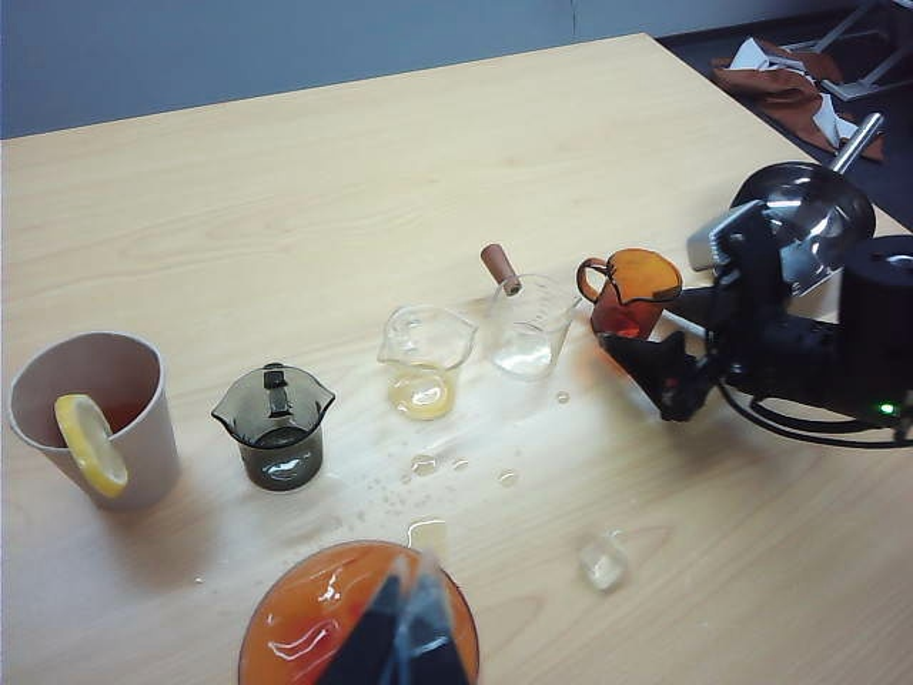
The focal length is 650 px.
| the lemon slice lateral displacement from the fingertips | left 17.0 cm |
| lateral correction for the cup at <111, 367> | left |
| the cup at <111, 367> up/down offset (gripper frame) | down 11.3 cm |
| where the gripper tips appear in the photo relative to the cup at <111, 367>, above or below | below |
